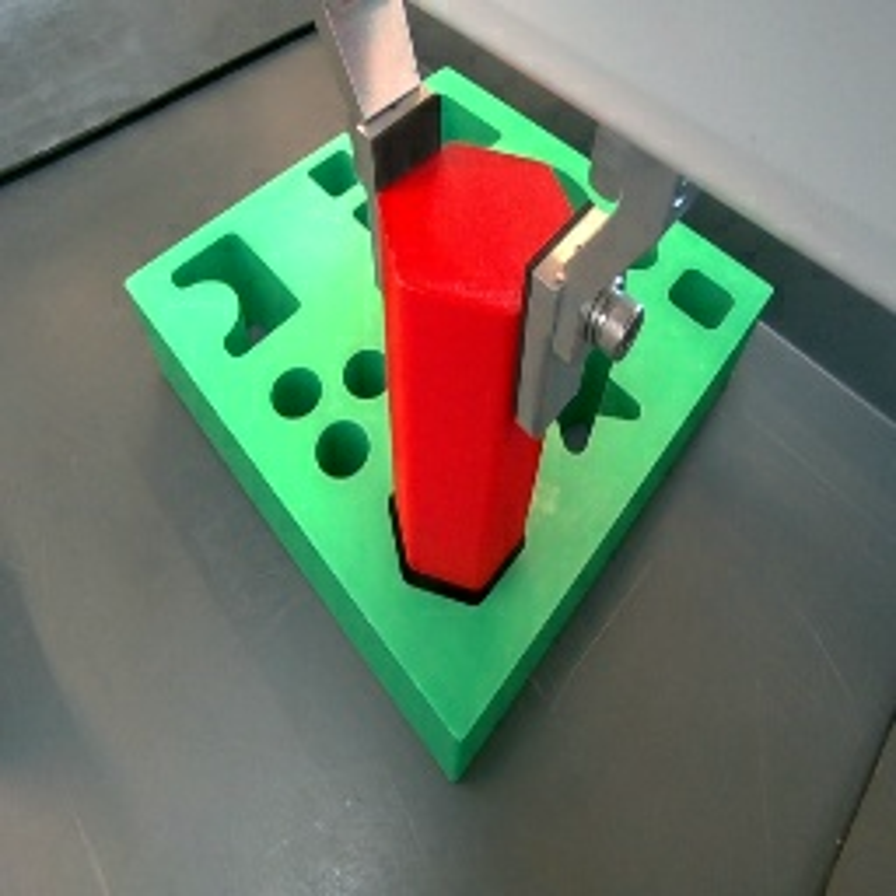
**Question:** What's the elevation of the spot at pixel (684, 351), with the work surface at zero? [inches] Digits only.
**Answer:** 1.9

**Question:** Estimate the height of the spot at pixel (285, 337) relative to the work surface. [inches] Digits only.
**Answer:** 1.9

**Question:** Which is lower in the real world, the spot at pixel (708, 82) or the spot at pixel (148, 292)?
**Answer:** spot at pixel (148, 292)

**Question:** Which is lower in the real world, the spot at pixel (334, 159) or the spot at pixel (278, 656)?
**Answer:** spot at pixel (278, 656)

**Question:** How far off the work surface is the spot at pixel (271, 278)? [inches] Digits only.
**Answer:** 1.7

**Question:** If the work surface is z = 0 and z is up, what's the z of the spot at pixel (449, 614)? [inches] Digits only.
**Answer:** 1.9

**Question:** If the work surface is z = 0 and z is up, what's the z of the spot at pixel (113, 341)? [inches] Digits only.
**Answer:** 0.0

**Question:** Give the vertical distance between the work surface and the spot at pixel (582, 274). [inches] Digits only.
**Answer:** 6.3

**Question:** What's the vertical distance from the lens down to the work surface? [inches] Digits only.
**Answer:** 9.1

